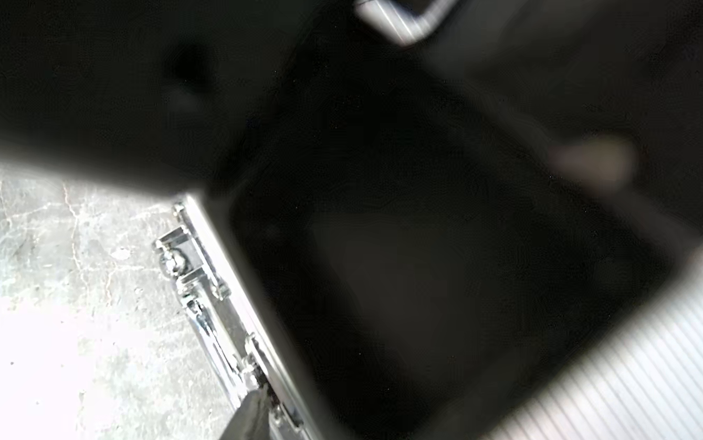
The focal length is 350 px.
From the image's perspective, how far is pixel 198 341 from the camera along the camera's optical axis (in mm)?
146

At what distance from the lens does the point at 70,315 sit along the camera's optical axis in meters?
0.135

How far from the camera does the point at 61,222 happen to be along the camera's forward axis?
5.64 inches

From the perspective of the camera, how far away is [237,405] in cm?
14.3

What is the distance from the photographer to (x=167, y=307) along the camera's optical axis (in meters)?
0.146

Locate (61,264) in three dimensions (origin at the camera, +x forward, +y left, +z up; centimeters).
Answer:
(13.9, 12.3, -1.8)

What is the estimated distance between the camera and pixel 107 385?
0.132 meters

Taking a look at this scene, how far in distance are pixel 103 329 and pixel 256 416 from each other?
9.8 centimetres

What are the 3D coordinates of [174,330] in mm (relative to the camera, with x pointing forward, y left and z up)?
(145, 76, -44)

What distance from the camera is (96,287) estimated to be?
0.460 feet

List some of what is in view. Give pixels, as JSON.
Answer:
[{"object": "chrome latch", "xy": [201, 293]}]

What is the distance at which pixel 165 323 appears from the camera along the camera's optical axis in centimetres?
14.4

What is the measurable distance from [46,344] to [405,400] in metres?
0.140

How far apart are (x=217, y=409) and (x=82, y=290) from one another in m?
0.073
